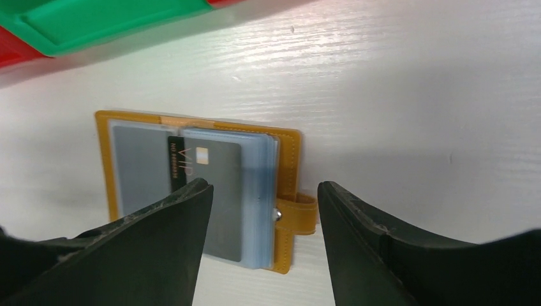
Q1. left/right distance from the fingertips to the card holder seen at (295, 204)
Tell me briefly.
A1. Maybe 0.020 metres to the right.

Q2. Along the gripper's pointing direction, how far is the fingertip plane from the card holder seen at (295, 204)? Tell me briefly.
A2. Something like 0.005 metres.

